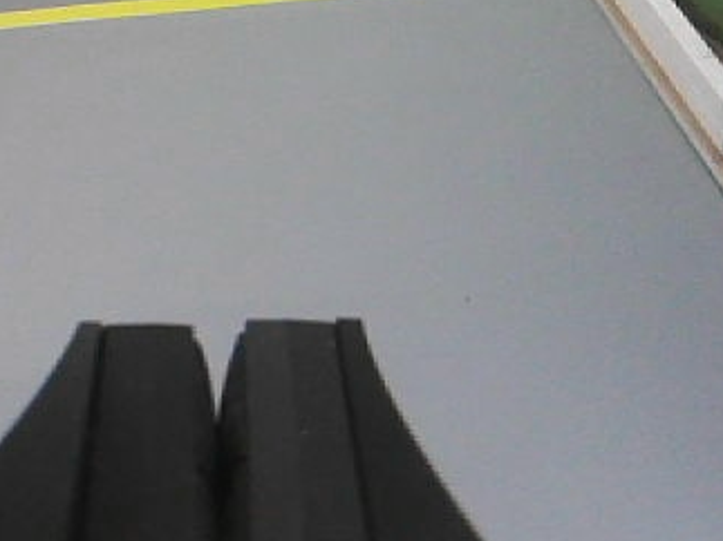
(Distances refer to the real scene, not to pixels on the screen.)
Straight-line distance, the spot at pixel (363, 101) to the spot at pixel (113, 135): 0.38 meters.
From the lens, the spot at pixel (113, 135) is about 1.63 meters away.
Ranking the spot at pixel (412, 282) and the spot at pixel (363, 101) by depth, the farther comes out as the spot at pixel (363, 101).
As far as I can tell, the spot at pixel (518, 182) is 1.53 meters from the camera.
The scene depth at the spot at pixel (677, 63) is 1.61 meters.
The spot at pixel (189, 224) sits 1.48 meters from the camera.
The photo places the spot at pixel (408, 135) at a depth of 1.60 meters.
